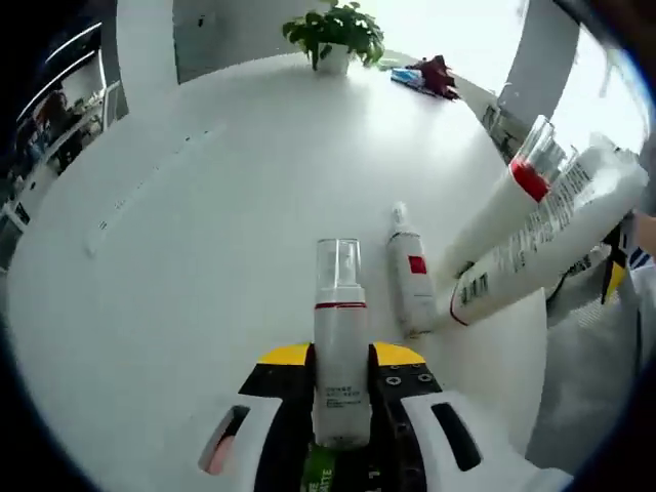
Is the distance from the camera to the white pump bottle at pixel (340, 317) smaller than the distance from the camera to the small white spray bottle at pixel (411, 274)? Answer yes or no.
Yes
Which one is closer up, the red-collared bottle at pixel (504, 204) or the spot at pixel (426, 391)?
The spot at pixel (426, 391)
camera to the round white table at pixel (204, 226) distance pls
18.7 cm
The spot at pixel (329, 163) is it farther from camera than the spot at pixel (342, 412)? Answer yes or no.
Yes
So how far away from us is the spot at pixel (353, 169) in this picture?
26.5 cm
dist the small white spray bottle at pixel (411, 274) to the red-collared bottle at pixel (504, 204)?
8.8 cm
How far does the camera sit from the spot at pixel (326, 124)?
33.3 cm
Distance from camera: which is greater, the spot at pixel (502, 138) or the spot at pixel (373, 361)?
The spot at pixel (502, 138)
